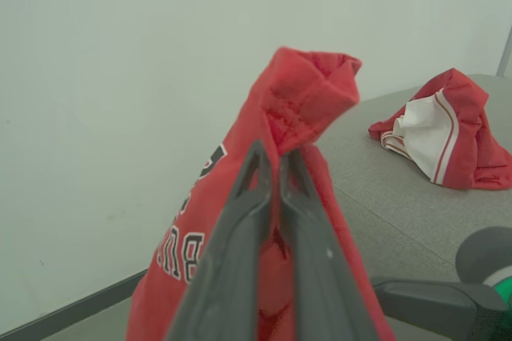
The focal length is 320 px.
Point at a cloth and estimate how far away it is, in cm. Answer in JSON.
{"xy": [438, 132], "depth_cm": 48.2}
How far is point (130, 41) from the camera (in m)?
0.500
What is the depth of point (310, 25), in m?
0.717
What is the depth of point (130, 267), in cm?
65.8
